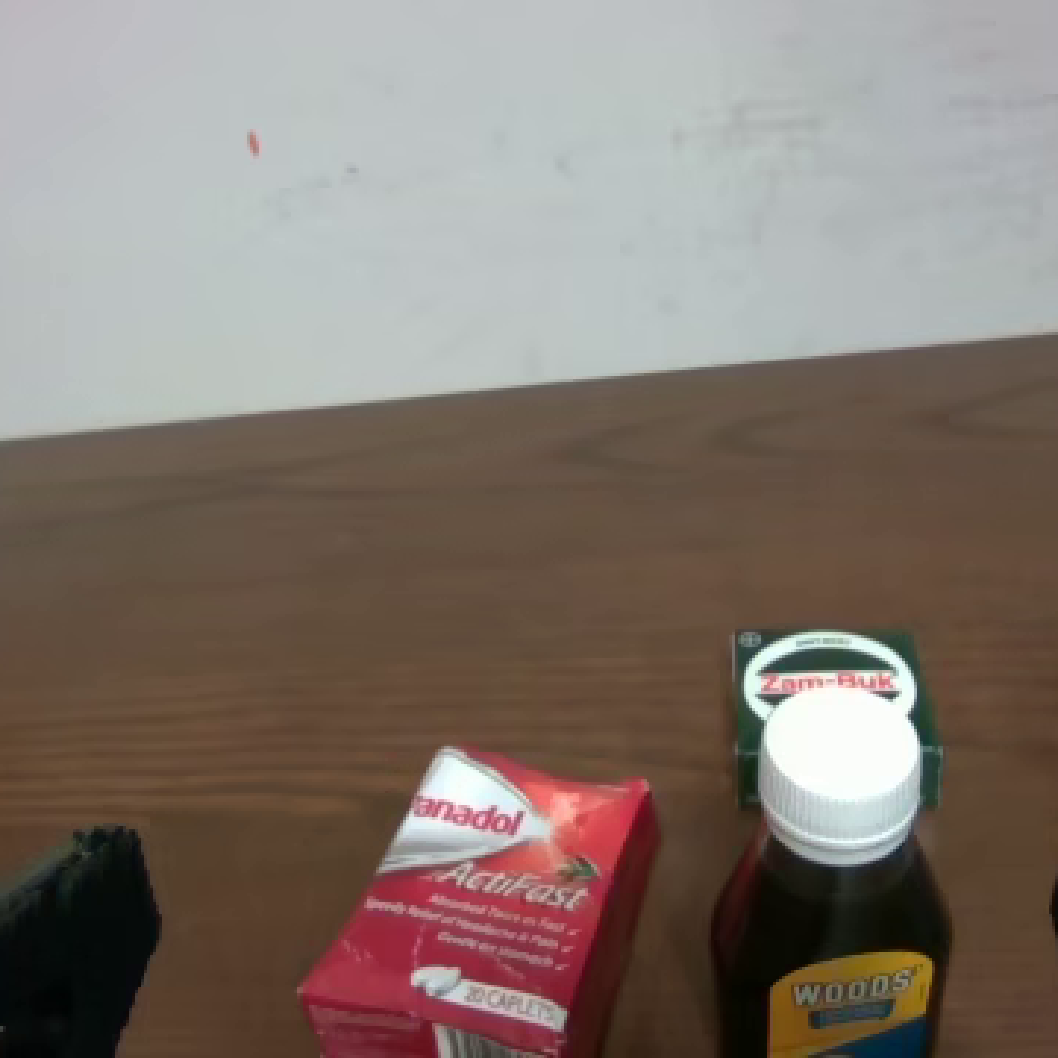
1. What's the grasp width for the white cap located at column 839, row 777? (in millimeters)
29 millimeters.
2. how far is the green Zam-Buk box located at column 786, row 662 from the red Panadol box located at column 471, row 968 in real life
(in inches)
5.9 inches.
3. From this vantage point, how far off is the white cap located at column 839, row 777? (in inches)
6.9 inches.
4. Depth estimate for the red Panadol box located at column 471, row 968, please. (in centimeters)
23.4 centimeters.
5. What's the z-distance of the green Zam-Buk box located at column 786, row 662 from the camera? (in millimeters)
328 millimeters.
